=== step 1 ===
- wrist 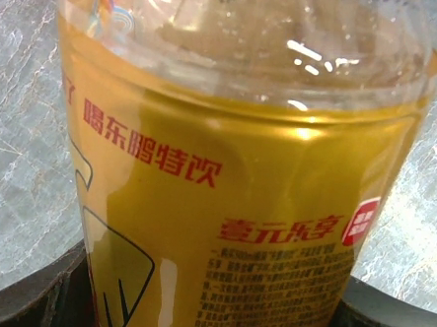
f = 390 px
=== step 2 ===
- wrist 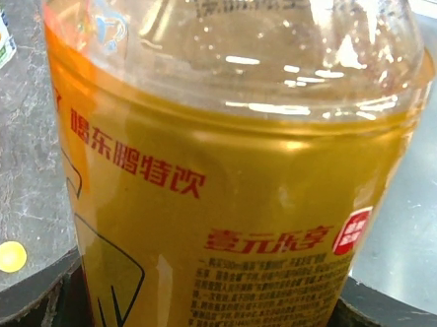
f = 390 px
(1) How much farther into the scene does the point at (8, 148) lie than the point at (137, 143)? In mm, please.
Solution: ~397 mm
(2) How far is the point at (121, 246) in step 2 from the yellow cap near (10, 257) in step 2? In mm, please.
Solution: ~383 mm
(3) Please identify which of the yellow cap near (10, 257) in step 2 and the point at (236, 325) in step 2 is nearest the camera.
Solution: The point at (236, 325) in step 2
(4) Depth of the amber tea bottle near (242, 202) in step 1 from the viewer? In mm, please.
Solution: ~60 mm
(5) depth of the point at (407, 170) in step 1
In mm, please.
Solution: ~294 mm
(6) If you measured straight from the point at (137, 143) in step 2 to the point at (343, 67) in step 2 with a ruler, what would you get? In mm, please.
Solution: ~32 mm
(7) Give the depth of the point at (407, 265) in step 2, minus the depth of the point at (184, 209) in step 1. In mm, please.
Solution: 401 mm
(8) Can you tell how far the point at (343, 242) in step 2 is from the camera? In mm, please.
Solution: ~67 mm
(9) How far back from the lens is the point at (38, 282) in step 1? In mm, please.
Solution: ~92 mm
